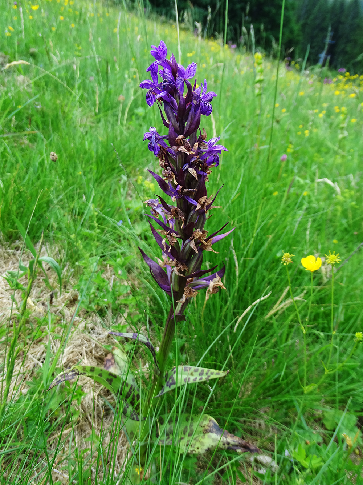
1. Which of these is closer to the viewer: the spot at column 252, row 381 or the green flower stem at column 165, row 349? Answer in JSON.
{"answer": "green flower stem at column 165, row 349"}
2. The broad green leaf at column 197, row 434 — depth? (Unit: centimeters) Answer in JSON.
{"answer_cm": 19.6}
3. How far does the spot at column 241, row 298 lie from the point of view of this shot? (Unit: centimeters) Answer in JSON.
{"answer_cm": 27.1}
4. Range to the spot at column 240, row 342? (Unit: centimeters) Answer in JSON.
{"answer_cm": 24.2}
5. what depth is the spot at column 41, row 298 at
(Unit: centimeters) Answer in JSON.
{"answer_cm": 27.6}
